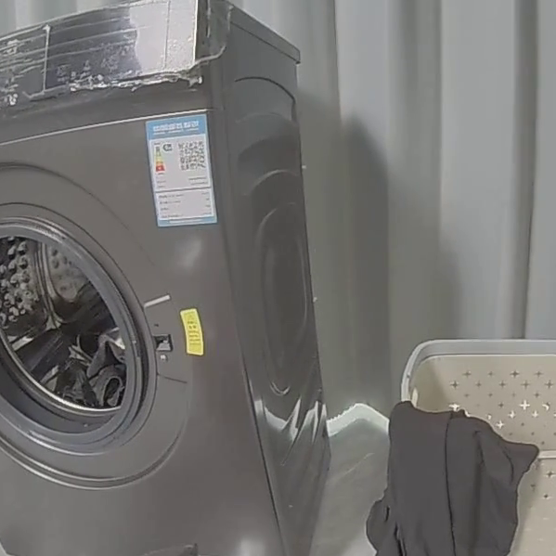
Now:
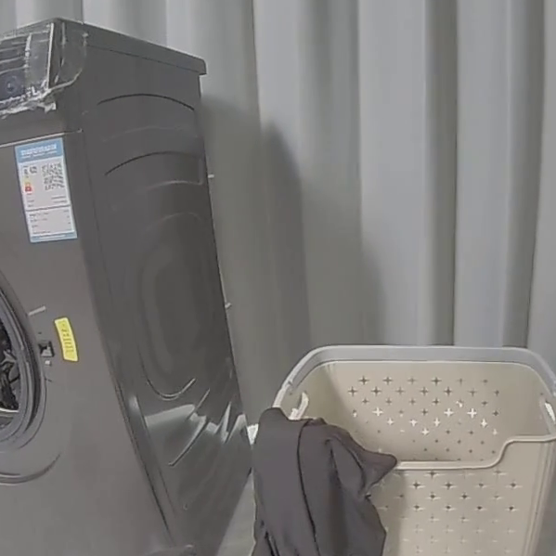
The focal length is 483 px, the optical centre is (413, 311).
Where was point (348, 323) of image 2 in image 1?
[427, 320]
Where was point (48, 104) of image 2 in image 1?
[193, 77]
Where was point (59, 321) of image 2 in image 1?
[186, 312]
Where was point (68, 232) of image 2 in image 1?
[205, 216]
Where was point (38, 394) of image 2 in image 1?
[146, 391]
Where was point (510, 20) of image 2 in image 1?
out of view
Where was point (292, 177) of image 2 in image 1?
[378, 172]
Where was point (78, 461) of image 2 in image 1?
[187, 462]
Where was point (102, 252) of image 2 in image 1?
[236, 238]
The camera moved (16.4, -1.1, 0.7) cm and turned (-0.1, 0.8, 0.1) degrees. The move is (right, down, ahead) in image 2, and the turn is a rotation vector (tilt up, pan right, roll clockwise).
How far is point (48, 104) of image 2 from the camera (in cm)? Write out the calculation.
Same point in image 1: (193, 77)
Lens distortion: too large to triangulate
Estimated depth ≈ 41.0 cm
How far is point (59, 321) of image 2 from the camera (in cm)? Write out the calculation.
Same point in image 1: (186, 312)
Lens distortion: too large to triangulate
Estimated depth ≈ 50.4 cm
